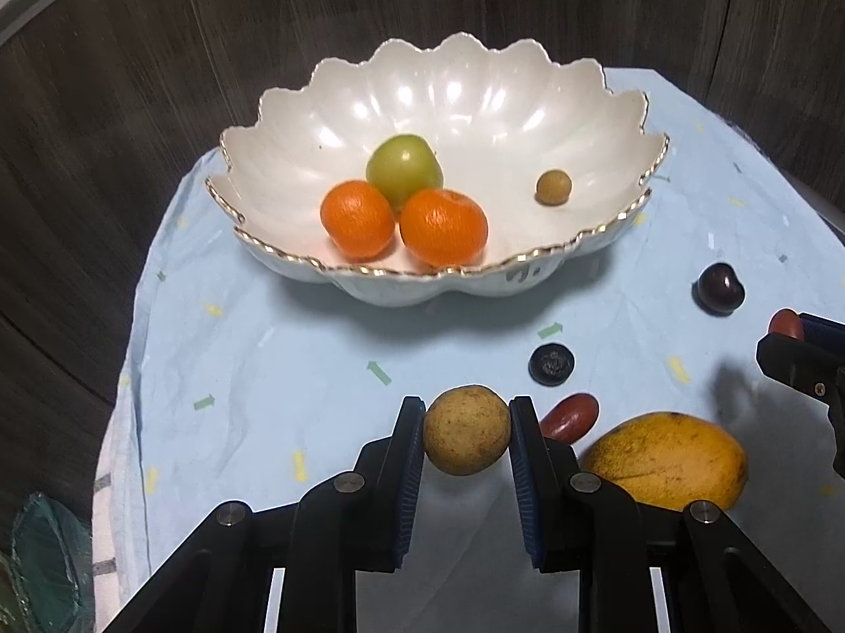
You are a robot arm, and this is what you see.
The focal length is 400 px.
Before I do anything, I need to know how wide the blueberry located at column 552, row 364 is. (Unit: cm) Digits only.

2.1

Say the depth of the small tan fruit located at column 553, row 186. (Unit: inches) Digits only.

9.2

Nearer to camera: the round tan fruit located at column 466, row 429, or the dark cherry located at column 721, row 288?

round tan fruit

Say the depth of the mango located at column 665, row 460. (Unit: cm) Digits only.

12.9

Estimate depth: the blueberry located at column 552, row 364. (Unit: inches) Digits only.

7.1

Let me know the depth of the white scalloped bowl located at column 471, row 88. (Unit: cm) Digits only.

30.7

